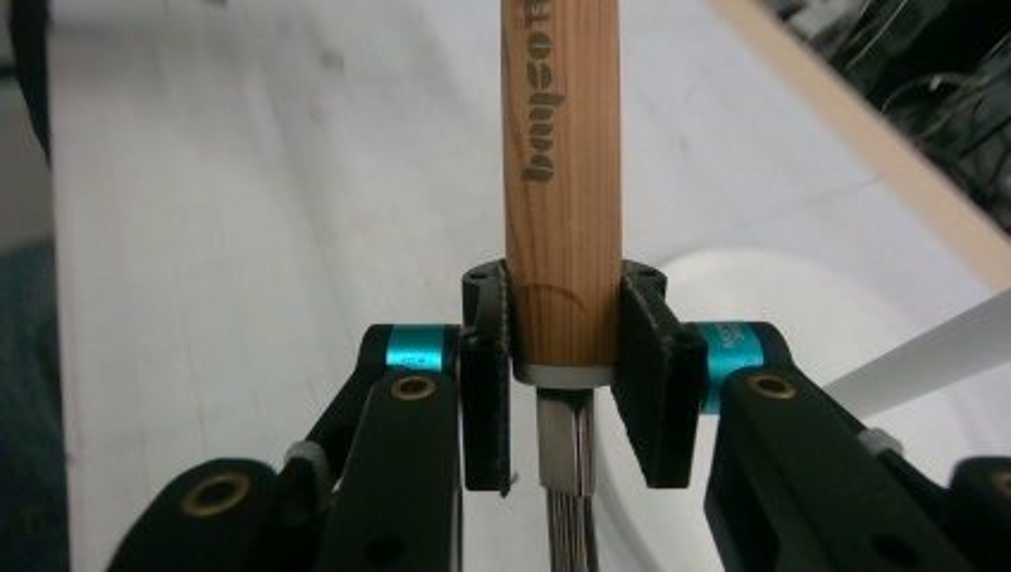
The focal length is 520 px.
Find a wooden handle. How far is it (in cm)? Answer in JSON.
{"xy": [559, 32], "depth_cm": 8.8}
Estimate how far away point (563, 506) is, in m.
0.091
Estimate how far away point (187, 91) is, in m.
0.330
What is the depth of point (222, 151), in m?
0.309
